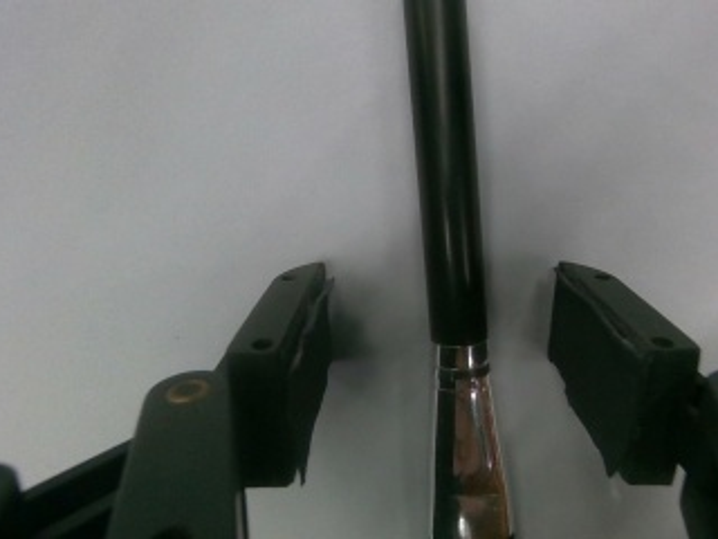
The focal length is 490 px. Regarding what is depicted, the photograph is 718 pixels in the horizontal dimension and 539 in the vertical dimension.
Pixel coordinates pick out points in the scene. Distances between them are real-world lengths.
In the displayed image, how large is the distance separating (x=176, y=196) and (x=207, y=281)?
2.0 cm

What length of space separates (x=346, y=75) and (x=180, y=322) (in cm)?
6.5

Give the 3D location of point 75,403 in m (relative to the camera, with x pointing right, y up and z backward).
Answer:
(-0.065, -0.031, -0.117)

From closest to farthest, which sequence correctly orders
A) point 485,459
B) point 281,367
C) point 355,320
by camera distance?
point 281,367 → point 485,459 → point 355,320

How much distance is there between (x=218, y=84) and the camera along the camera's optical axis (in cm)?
10.4

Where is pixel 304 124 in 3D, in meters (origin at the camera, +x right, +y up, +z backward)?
(-0.011, 0.031, -0.104)

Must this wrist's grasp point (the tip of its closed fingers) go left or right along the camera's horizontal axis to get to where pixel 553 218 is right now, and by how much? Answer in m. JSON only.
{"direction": "right", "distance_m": 0.024}

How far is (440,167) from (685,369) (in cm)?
4.7

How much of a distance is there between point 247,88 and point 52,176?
47 millimetres

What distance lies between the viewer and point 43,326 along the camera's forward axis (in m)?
0.12

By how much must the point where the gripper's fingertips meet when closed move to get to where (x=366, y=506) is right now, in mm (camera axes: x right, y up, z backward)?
(-16, -49, -3)

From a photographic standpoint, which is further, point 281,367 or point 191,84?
point 191,84

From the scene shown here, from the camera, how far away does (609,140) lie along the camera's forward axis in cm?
10.0

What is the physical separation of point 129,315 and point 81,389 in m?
0.02

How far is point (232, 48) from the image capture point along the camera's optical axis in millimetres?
103

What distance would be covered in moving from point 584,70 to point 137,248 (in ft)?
0.34

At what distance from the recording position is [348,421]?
0.370ft

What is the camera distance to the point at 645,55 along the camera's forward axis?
0.318 feet

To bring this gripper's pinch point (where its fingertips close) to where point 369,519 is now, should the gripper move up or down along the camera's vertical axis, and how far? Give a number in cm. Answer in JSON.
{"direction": "down", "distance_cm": 5.2}

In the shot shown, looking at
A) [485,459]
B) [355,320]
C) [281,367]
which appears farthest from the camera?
[355,320]

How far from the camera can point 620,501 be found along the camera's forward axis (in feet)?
0.36

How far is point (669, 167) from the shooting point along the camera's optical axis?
0.10 meters

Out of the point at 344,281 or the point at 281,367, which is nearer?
the point at 281,367

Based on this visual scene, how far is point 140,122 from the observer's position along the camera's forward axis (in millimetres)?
107

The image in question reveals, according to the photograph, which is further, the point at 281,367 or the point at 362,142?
the point at 362,142

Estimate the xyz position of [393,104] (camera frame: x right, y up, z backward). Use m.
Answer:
(0.007, 0.035, -0.102)

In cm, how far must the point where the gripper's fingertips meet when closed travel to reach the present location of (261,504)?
6.2
